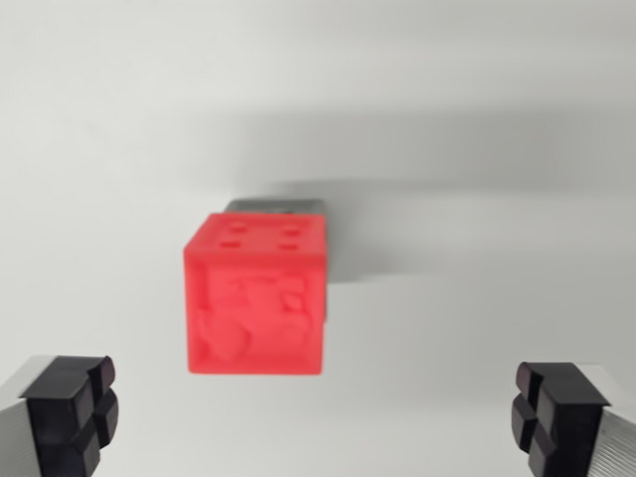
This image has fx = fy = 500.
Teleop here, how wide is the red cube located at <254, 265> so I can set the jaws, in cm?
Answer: 5.4 centimetres
